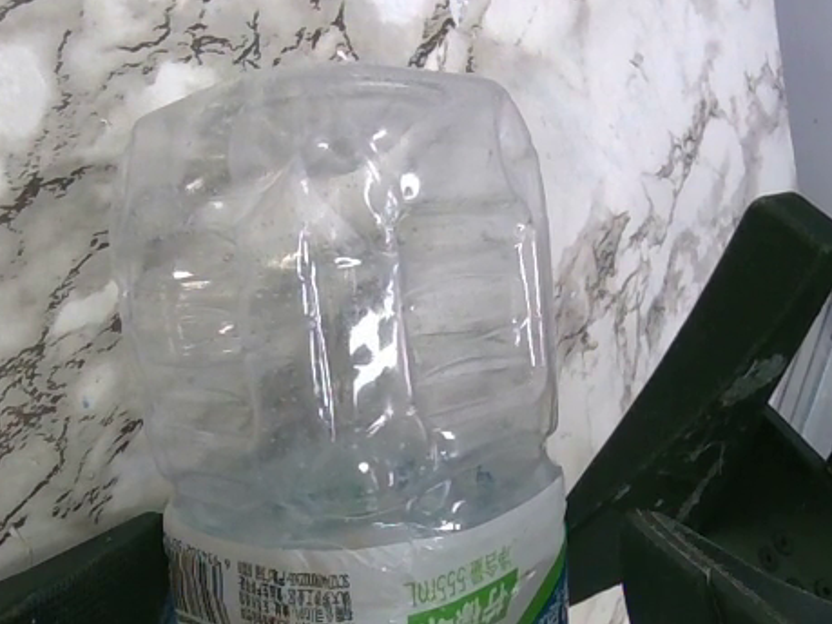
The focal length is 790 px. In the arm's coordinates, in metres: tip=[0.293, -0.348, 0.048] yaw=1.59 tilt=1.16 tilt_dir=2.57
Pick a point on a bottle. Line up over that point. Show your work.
Bottle: pixel (437, 615)
Where the gripper would land: (392, 528)
Error right in the picture ≈ -0.020 m, ignoring height (the point only appears right of the landing spot because of the viewpoint)
Error up in the picture ≈ -0.010 m
Picture right, in the arm's axes = (cos(yaw), sin(yaw)) = (cos(1.59), sin(1.59)) = (-0.019, 1.000)
Picture up, in the arm's axes = (-sin(yaw), cos(yaw)) = (-1.000, -0.019)
Move = error right × picture right + error up × picture up = -0.020 × (-0.019, 1.000) + (-0.010) × (-1.000, -0.019) = (0.010, -0.020) m
Goal = tip + move = (0.293, -0.348) + (0.010, -0.020) = (0.303, -0.368) m
Distance to move = √(0.010² + (-0.020)²) = 0.022 m
Already lined up (within 0.02 m)? 0.022 ≥ 0.02, so no
